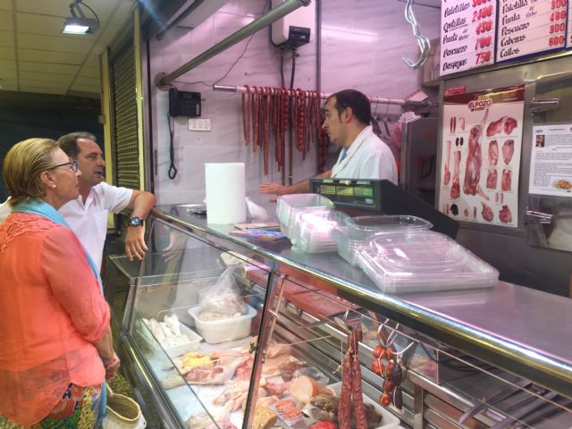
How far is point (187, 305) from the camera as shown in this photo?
2.82m

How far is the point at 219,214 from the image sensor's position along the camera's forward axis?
7.22 ft

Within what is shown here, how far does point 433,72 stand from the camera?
5.34 metres

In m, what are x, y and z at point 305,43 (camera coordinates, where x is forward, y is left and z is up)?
(4.50, -0.19, 1.71)

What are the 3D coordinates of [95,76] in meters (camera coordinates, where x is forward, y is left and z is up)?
(7.22, 3.06, 2.21)

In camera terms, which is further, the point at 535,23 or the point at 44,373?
the point at 535,23

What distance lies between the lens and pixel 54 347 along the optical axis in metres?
1.93

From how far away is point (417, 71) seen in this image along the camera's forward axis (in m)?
5.46

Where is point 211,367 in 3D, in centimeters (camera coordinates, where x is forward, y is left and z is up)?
(221, 37, -75)

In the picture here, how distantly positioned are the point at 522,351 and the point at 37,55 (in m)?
6.71

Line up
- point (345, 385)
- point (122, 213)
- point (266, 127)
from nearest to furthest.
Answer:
point (345, 385) < point (266, 127) < point (122, 213)

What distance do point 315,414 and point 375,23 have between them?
465 cm

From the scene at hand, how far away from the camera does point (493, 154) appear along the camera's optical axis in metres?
3.29

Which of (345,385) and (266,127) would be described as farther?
(266,127)

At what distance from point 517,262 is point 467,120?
113 cm

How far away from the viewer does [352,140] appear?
331 cm

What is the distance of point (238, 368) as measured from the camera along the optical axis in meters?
2.16

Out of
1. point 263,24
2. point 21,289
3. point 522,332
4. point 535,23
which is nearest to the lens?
point 522,332

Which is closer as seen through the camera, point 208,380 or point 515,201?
point 208,380

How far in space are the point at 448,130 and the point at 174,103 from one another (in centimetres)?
243

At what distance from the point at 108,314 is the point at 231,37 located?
1.63 m

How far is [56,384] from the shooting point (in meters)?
1.94

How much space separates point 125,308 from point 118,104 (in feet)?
10.7
